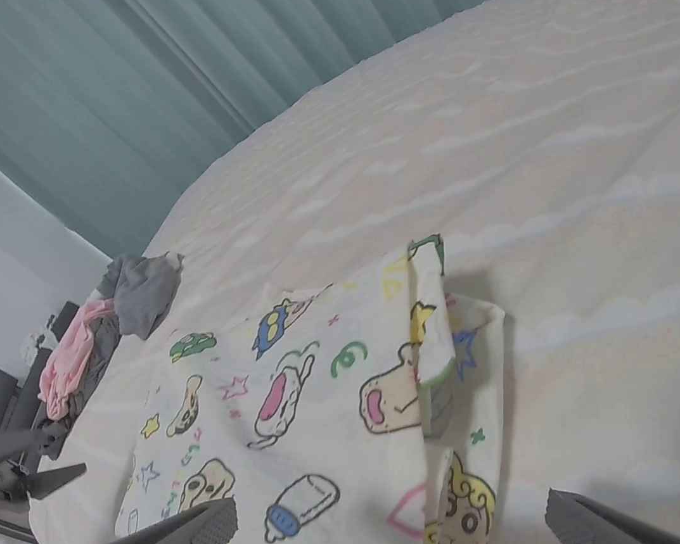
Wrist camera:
Operator: how far away is the spot at x=261, y=114 from the spot at x=566, y=234
[a] 2268 mm
[b] 1616 mm
Robot: b
Operator: What's the distance to the spot at x=566, y=234 from the camera position?
[a] 776 mm
[b] 353 mm
[c] 73 mm
[d] 160 mm
Robot: d
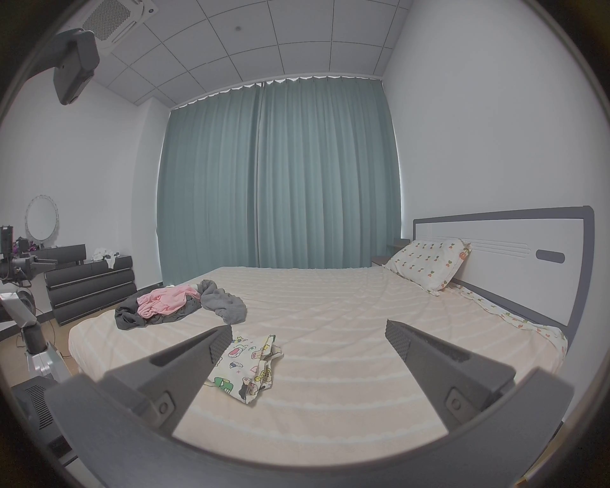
Operator: how far away is the spot at x=180, y=291 from the spot at x=227, y=193
[a] 782 mm
[b] 1483 mm
Robot: b
Operator: What's the distance to the spot at x=346, y=100 from the camera position?
[a] 495 mm
[b] 899 mm
[c] 1633 mm
Robot: c
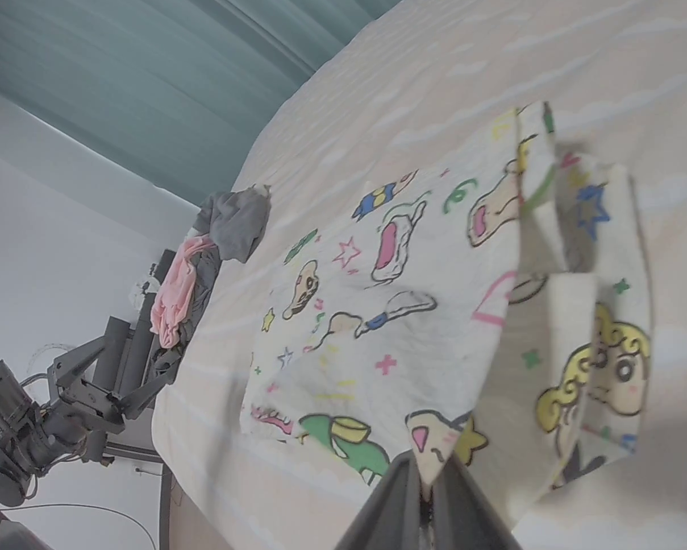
Operator: how far away is the spot at x=364, y=376 from the spot at x=633, y=92
[a] 437 mm
[b] 228 mm
Robot: b
Operator: What's the distance to the spot at x=538, y=212 from the camera position?
[a] 536 mm
[b] 93 mm
[c] 167 mm
[d] 299 mm
Robot: b
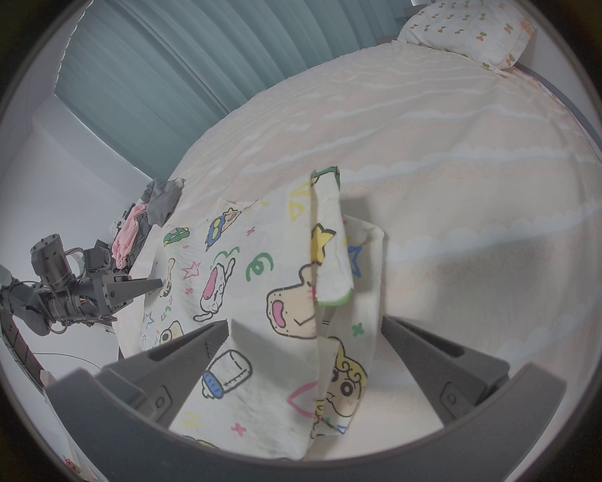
Operator: how far away is the spot at x=172, y=143 from the spot at x=339, y=236
[a] 2210 mm
[b] 4574 mm
[c] 9467 mm
Robot: a
Operator: What's the distance to the spot at x=156, y=284 from the camera position?
[a] 47 mm
[b] 155 mm
[c] 280 mm
[d] 86 mm
Robot: b
